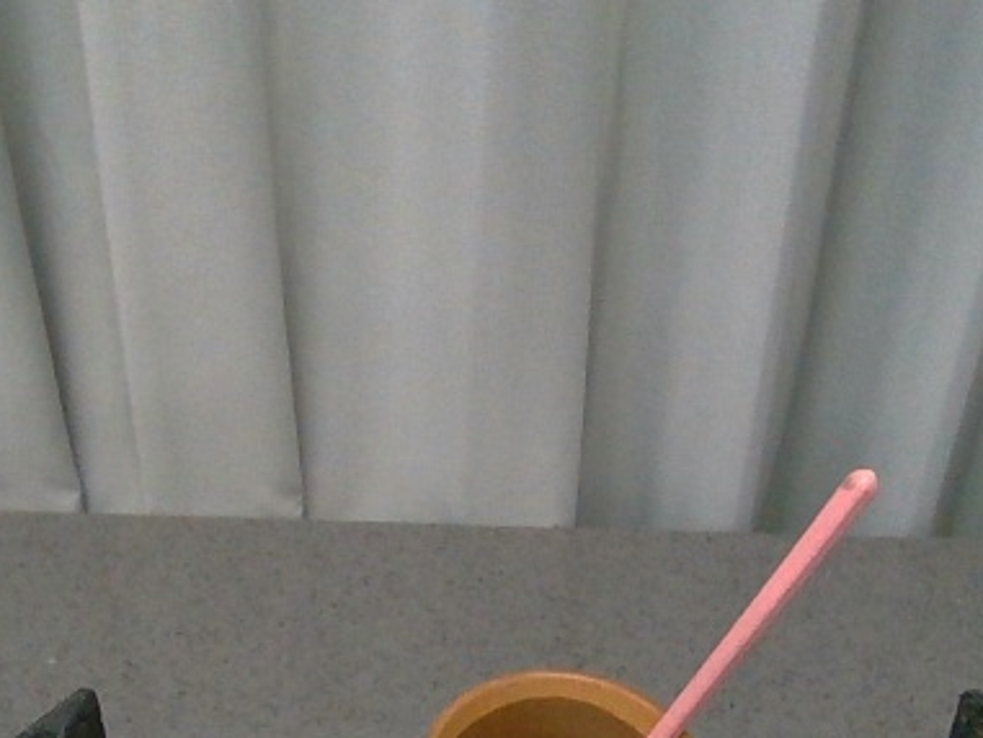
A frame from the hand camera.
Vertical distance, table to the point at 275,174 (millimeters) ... 208
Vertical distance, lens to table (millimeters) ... 355
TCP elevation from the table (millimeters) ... 284
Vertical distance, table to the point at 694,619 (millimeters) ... 0
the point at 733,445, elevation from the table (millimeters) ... 49
